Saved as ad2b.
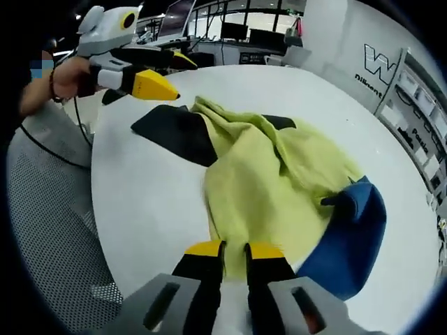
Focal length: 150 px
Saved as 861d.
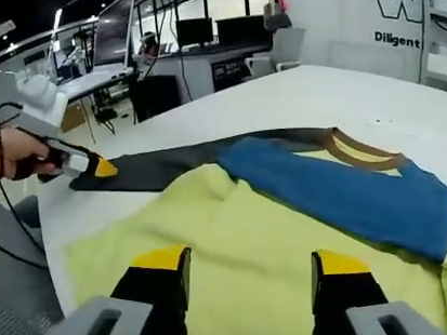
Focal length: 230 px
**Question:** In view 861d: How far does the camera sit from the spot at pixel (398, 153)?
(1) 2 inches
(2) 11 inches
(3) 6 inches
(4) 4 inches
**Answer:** (2)

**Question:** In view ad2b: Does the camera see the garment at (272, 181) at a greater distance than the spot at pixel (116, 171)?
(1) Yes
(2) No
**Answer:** (2)

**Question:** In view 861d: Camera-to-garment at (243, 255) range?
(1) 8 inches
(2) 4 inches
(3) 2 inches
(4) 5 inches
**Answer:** (1)

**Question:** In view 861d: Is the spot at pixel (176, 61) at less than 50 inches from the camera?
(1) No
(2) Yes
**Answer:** (1)

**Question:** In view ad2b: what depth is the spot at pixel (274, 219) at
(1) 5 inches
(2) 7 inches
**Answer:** (1)

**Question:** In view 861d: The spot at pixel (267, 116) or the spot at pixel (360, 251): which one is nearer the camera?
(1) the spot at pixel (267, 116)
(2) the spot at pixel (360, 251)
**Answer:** (2)

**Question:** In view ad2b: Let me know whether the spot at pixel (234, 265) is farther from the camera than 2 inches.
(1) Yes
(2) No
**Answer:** (1)

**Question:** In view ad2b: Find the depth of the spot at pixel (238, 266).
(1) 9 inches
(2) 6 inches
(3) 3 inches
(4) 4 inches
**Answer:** (4)

